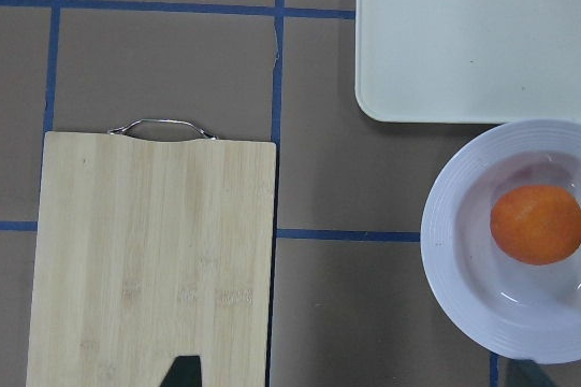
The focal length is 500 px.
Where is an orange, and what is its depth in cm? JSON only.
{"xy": [536, 219], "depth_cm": 47.5}
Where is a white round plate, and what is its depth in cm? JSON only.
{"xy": [557, 312], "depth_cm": 52.4}
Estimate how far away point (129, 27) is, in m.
0.535
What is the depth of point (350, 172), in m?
0.533
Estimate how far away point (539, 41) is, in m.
0.540
